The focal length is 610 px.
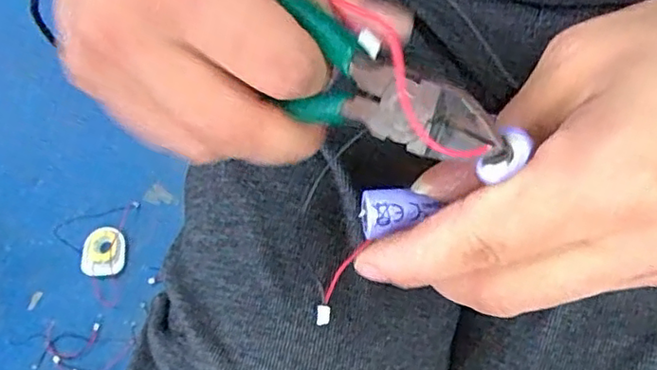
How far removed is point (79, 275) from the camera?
2.412ft

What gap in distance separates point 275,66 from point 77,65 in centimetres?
6.2

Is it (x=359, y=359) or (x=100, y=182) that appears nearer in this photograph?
(x=359, y=359)

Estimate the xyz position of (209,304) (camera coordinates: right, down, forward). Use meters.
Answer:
(-0.047, 0.048, 0.242)

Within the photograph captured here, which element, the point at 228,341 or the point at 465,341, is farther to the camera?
the point at 465,341

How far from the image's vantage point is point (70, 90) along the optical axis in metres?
0.831

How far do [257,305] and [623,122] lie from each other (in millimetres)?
152

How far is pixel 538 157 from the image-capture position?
13.3 cm

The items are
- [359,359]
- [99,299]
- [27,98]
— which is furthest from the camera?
[27,98]

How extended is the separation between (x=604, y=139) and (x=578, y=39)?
0.036 metres

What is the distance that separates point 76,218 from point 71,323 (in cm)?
12.8

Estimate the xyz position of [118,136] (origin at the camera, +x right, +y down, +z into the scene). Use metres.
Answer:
(-0.258, -0.058, 0.788)

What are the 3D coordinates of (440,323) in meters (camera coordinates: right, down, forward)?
(0.049, 0.060, 0.256)

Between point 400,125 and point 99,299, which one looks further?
point 99,299

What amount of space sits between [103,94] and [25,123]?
710mm

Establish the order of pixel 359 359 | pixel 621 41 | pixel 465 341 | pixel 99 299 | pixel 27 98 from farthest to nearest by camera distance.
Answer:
1. pixel 27 98
2. pixel 99 299
3. pixel 465 341
4. pixel 359 359
5. pixel 621 41

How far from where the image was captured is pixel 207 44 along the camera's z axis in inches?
6.19

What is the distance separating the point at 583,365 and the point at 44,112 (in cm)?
77.5

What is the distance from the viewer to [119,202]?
0.758 meters

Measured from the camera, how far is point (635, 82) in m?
0.130

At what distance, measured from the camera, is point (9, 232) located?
77.6 cm

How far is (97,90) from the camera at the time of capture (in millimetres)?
189

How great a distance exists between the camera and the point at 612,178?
0.398 feet
